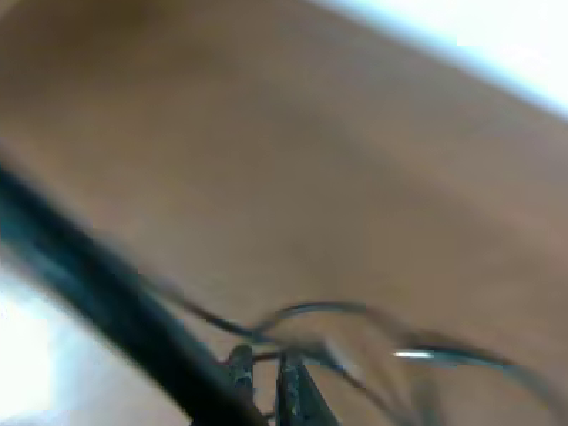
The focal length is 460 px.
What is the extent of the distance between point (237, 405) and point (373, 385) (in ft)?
1.235

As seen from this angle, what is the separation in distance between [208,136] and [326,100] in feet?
0.505

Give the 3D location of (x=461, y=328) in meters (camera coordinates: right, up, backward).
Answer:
(0.159, -0.103, -0.417)

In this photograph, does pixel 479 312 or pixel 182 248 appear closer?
pixel 479 312

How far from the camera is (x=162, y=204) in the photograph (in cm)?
55.5

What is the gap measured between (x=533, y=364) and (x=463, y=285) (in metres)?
0.084

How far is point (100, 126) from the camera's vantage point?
640 millimetres

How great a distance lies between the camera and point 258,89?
1.957 ft

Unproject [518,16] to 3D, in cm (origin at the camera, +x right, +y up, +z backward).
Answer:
(22.3, 18.6, -44.0)

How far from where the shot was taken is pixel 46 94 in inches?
27.51

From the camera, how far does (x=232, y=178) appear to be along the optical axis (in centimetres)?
54.6

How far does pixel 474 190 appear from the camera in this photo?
1.537 ft

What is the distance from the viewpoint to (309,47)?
1.984 feet

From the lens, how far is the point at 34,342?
1.695 feet

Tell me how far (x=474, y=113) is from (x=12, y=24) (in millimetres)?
791

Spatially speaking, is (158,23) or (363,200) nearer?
(363,200)

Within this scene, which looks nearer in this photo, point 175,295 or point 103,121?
point 175,295
